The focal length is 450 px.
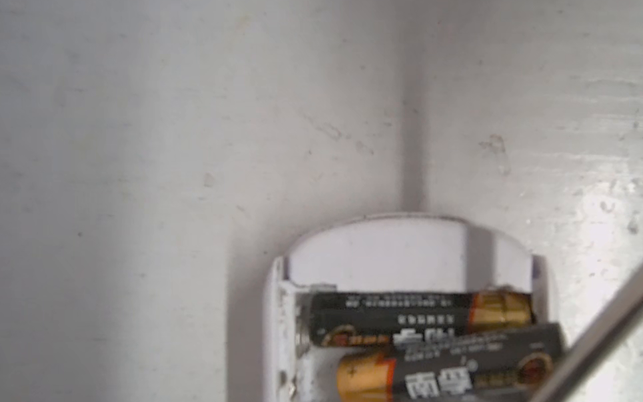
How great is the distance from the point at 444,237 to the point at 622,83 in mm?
58

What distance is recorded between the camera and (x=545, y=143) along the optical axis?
0.323 ft

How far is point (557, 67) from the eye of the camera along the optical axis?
0.100 meters

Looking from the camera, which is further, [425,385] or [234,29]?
[234,29]

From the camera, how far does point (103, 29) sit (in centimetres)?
11.0

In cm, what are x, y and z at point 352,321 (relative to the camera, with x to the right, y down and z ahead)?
(0.6, 2.1, 8.1)

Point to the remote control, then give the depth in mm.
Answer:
(378, 261), 84 mm

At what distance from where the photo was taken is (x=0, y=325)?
104 millimetres

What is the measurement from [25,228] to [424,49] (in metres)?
0.093

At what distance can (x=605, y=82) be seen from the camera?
0.099 metres

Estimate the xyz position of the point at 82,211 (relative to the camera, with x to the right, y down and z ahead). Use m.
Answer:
(-0.049, 0.003, 0.105)

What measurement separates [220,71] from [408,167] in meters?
0.045

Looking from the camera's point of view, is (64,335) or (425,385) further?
(64,335)

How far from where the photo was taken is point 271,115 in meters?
0.104

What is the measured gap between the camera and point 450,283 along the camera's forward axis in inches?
3.23

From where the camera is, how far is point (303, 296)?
85 mm

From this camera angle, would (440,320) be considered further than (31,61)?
No

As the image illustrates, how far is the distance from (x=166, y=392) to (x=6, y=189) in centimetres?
5.2

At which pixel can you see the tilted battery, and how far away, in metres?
(448, 377), 0.074 metres
